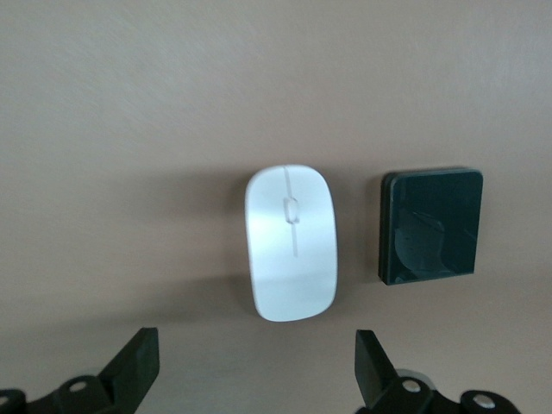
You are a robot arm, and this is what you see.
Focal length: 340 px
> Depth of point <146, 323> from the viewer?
In this image, the depth of point <146, 323> is roughly 24.1 cm.
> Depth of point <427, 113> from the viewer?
In this image, the depth of point <427, 113> is roughly 23.7 cm.
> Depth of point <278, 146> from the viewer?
In this image, the depth of point <278, 146> is roughly 22.7 cm.
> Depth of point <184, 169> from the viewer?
In this image, the depth of point <184, 169> is roughly 22.0 cm.
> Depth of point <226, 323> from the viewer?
In this image, the depth of point <226, 323> is roughly 25.3 cm.
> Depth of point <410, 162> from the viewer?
In this image, the depth of point <410, 162> is roughly 24.5 cm.
